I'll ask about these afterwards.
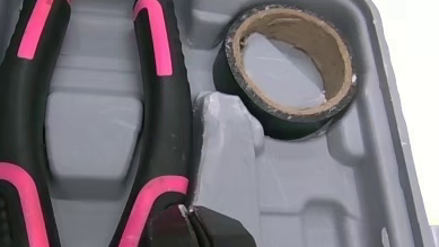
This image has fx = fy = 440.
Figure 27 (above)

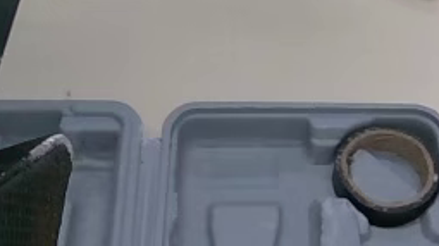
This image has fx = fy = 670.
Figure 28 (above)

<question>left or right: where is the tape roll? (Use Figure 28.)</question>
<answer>right</answer>
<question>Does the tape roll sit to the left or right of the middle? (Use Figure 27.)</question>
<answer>right</answer>
